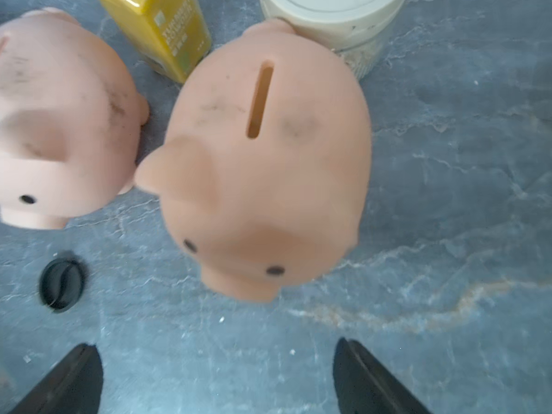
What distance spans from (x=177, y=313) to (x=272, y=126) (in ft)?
0.486

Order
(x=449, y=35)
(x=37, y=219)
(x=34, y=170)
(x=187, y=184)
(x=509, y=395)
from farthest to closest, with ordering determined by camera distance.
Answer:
(x=449, y=35) → (x=509, y=395) → (x=37, y=219) → (x=34, y=170) → (x=187, y=184)

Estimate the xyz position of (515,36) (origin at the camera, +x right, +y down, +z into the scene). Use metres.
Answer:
(0.149, -0.103, 0.223)

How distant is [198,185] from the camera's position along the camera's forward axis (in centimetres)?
11.1

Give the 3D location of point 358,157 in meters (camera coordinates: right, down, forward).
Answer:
(0.031, -0.019, 0.130)

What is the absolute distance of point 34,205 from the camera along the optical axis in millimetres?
147

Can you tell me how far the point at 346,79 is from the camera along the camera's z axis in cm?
13.3

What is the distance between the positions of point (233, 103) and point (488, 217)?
170mm

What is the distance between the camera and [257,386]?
202 millimetres

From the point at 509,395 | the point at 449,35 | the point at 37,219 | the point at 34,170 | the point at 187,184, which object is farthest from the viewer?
the point at 449,35

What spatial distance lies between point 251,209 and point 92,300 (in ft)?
0.554

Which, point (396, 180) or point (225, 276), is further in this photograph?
point (396, 180)

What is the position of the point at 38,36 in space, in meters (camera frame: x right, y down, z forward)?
(-0.121, -0.082, 0.134)

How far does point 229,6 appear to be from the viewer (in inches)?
9.32

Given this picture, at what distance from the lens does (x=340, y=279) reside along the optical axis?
208mm

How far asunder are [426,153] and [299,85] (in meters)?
0.126

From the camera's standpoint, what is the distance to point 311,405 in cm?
20.0

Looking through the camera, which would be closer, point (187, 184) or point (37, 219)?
point (187, 184)

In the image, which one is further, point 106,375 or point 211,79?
point 106,375

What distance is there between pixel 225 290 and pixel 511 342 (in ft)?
0.526

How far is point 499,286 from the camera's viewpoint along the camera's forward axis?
0.205 metres

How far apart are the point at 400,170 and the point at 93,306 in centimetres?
22.8

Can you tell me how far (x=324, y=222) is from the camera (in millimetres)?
120
